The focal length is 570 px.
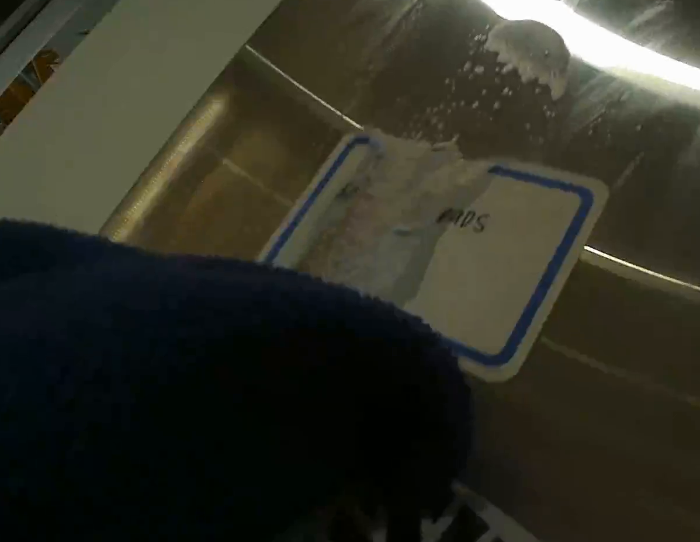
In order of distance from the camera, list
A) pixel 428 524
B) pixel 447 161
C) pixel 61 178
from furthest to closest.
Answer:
pixel 61 178
pixel 447 161
pixel 428 524

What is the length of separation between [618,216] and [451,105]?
6.6 centimetres

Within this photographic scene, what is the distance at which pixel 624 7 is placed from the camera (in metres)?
0.170

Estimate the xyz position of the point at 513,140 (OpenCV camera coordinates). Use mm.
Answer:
(45, -37, 157)

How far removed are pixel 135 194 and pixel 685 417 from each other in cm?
19.5

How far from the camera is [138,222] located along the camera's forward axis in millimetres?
206

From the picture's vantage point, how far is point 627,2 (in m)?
0.170

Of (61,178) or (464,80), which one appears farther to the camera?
(61,178)

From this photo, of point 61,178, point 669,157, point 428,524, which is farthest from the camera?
point 61,178

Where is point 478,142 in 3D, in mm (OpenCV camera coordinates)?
(36, -37, 162)

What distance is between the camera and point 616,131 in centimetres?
14.5

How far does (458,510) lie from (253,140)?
0.150m

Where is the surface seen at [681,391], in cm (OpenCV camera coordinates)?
(6.5, 2.3, 10.4)

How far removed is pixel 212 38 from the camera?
1.246 feet

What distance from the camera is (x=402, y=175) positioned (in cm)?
16.6

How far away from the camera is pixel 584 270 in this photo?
0.417ft

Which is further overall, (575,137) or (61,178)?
(61,178)

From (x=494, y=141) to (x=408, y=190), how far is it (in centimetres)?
2.8

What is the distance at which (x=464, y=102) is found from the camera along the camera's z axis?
173 mm

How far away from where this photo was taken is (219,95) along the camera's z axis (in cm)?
23.0

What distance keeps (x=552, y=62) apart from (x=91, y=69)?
381mm

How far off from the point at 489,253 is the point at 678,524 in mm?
74
